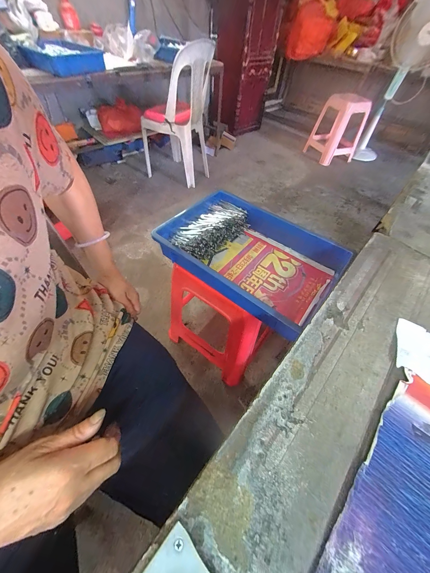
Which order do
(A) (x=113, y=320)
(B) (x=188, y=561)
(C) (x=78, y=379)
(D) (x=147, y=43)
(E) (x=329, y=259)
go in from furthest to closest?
(D) (x=147, y=43), (E) (x=329, y=259), (A) (x=113, y=320), (C) (x=78, y=379), (B) (x=188, y=561)

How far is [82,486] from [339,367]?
29.8 cm

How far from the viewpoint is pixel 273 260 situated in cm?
58.6

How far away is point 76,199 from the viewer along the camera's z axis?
35.4cm

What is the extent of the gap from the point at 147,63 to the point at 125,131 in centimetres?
52.3

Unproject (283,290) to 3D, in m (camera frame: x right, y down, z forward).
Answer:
(0.170, 0.010, 0.523)

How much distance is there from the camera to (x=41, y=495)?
0.182 metres

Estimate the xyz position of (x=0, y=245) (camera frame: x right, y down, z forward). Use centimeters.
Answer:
(-17.2, -3.3, 16.9)

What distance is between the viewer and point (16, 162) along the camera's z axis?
0.172 metres

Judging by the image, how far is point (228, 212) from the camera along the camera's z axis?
62.4 centimetres

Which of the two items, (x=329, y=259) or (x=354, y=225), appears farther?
(x=354, y=225)

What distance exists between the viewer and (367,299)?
0.317 m

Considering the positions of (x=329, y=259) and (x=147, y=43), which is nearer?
(x=329, y=259)

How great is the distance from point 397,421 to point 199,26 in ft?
8.963

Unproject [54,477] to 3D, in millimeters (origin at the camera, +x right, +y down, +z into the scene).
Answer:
(-142, 170, 187)

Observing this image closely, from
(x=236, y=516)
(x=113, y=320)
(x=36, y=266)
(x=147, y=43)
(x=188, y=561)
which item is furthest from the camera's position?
(x=147, y=43)

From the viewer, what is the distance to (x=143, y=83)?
4.829 feet

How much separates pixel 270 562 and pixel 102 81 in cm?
198.3

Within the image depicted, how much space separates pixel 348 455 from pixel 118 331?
34.5 cm

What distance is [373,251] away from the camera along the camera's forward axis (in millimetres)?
380

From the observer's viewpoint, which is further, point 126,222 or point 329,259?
point 126,222

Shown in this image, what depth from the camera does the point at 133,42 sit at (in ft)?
4.599

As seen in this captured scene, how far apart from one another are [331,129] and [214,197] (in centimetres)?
233.0
